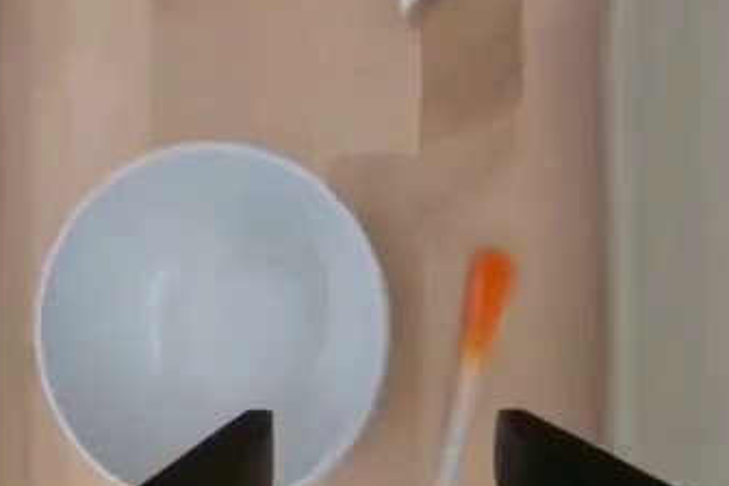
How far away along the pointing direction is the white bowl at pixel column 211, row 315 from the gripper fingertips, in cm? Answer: Around 23.5 cm to go.
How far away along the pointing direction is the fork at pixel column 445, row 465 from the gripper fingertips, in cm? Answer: Around 18.9 cm to go.
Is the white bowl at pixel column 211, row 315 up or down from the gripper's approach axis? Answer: You'd move down.
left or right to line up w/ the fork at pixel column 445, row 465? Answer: The fork at pixel column 445, row 465? right.
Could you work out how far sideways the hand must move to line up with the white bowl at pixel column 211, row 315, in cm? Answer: 6.8 cm left, more or less.
